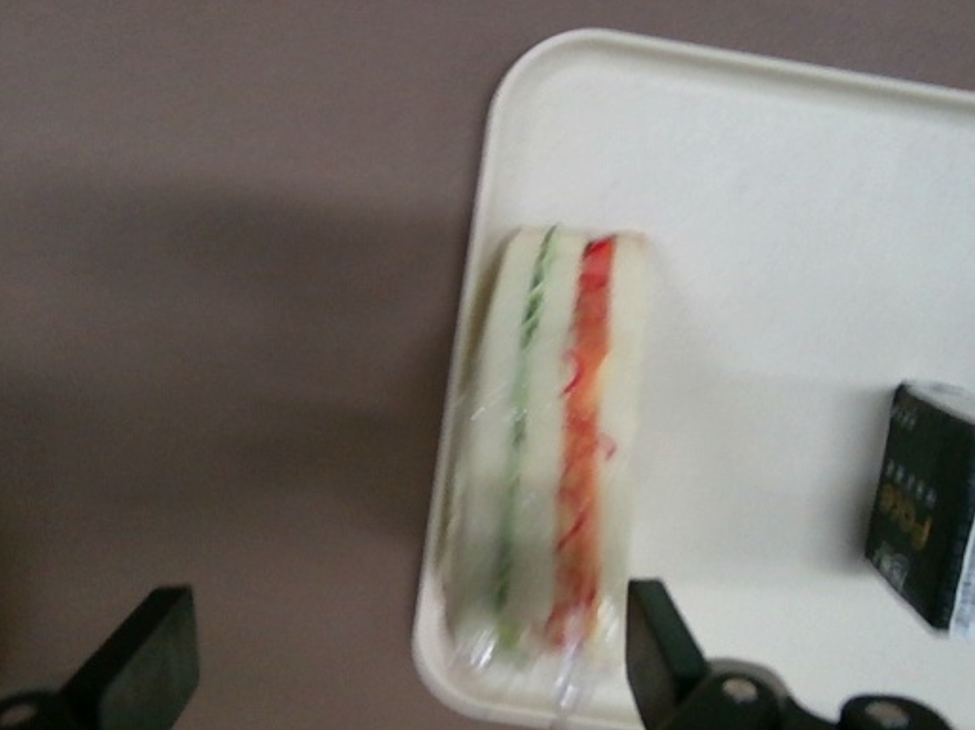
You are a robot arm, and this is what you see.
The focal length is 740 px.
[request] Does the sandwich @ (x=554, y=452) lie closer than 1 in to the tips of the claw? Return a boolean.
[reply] false
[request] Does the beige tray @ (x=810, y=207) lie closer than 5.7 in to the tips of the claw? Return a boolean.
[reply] false
